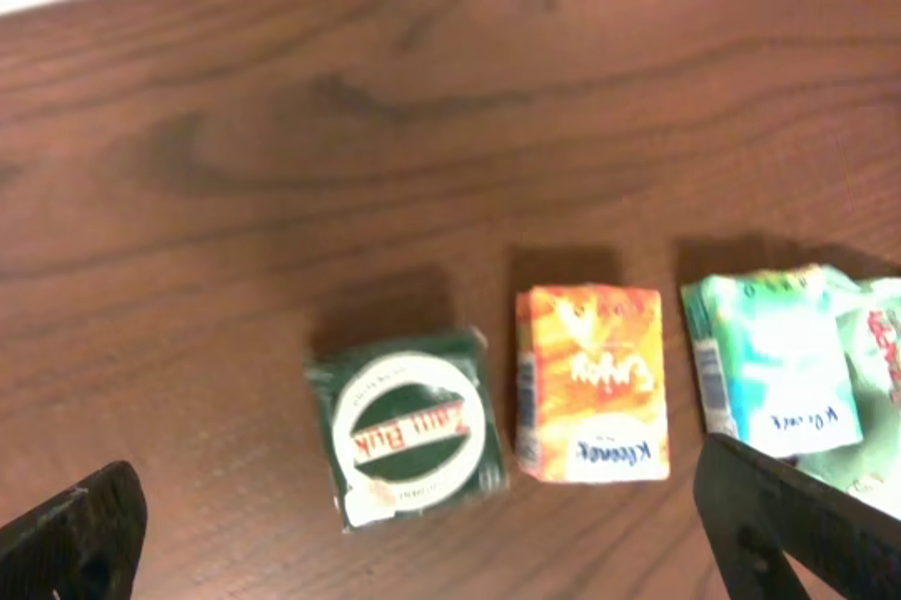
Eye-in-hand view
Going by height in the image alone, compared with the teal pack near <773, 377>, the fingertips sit lower.
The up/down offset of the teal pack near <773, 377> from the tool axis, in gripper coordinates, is 0.052 m down.
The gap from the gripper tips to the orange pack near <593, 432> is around 0.143 m.
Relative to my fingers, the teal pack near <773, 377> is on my right.
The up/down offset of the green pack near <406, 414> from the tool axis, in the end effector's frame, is 0.053 m down.
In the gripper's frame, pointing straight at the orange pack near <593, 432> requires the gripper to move down.
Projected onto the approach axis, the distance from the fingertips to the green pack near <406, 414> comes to 0.094 m.
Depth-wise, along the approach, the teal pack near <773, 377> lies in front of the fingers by 0.119 m.
